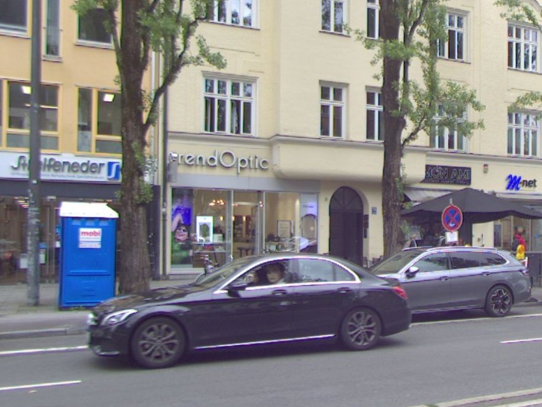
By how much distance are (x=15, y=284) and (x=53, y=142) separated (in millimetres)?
4859

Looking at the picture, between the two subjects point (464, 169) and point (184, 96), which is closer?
point (184, 96)

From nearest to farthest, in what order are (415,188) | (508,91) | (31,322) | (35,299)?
(31,322)
(35,299)
(415,188)
(508,91)

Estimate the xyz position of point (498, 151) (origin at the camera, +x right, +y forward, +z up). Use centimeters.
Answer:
(981, 2655, 217)

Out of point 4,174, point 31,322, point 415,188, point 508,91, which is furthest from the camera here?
point 508,91

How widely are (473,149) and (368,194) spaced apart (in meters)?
5.27

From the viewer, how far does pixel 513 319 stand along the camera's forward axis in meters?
11.5

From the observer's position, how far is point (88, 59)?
22069 millimetres

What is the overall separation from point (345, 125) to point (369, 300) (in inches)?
591

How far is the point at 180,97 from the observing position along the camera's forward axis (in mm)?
22841

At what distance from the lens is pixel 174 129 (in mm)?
22628

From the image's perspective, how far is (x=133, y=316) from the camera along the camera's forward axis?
8.68 metres

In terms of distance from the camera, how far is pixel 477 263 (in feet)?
42.7

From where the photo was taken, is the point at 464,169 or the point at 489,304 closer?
the point at 489,304

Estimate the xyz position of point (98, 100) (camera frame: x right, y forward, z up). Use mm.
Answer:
(-6204, 25270, 3656)

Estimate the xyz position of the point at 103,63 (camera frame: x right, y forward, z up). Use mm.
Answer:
(-5293, 22200, 4344)

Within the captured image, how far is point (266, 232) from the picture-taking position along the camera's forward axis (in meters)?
24.3

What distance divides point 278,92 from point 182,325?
15380mm

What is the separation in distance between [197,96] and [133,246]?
8.26 metres

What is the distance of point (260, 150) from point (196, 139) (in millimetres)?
2280

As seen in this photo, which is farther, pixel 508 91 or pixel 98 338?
pixel 508 91

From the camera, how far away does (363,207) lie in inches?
983

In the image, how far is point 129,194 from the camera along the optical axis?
1635cm
